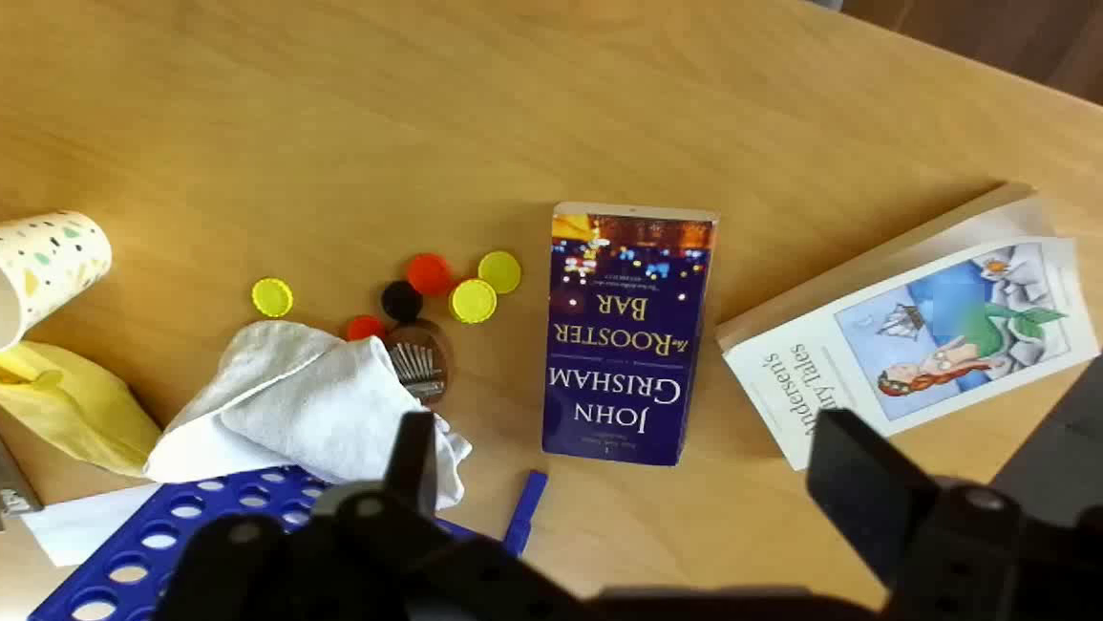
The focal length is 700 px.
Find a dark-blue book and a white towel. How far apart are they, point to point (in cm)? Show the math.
Dark-blue book: at (630, 334), depth ≈ 49.1 cm
White towel: at (310, 392), depth ≈ 50.8 cm
Offset across the image ≈ 23.2 cm
Depth offset = 50.8 - 49.1 = 1.7 cm
Distance = sqrt(offset across the image^2 + depth offset^2) = sqrt(23.2^2 + 1.7^2) = 23.3 cm
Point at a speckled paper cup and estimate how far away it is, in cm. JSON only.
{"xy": [63, 253], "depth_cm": 52.4}
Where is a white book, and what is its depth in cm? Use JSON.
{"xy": [917, 345], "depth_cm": 45.4}
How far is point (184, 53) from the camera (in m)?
0.494
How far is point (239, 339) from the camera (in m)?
0.562
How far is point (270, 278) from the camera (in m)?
0.557
